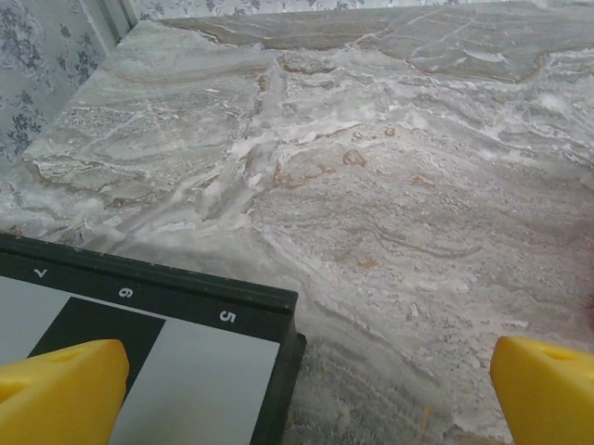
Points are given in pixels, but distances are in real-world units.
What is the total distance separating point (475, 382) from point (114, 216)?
20.2 centimetres

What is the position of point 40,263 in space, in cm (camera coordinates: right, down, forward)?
(-10.3, 1.6, 14.2)

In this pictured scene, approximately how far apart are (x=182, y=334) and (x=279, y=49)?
28.1 centimetres

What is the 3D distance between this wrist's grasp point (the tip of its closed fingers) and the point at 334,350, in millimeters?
61

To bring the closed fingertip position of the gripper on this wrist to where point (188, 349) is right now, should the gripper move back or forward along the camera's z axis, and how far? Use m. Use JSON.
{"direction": "forward", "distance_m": 0.021}

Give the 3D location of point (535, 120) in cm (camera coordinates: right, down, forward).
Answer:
(14.9, -6.6, 22.9)

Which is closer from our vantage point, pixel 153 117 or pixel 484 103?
pixel 484 103

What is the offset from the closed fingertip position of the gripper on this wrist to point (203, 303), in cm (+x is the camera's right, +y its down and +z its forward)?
(-3.5, -0.8, 3.1)

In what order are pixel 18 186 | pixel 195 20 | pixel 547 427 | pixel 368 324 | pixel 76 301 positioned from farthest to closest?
1. pixel 195 20
2. pixel 18 186
3. pixel 368 324
4. pixel 76 301
5. pixel 547 427

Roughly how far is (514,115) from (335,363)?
0.198m

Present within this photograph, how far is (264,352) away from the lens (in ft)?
0.366

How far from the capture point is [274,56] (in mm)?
316

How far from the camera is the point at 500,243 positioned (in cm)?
17.5

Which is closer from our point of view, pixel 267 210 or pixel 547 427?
pixel 547 427

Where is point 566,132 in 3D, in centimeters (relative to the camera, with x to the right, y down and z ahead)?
(16.1, -5.5, 21.9)

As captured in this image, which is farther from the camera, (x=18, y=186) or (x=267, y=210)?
(x=18, y=186)

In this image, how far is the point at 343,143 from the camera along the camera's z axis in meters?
0.232

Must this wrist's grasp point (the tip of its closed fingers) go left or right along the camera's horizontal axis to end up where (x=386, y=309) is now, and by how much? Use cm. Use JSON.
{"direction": "right", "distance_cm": 3.6}

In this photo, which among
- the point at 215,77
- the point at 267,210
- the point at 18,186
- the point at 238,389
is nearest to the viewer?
the point at 238,389

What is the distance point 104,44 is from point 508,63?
41.6 centimetres

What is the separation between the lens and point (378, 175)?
8.31 inches

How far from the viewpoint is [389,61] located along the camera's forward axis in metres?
0.291

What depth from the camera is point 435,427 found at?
12.9 cm

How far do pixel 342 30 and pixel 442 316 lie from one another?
284 millimetres

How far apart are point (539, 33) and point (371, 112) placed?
0.575 feet

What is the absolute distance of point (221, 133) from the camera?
0.825 feet

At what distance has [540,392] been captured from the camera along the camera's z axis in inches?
2.93
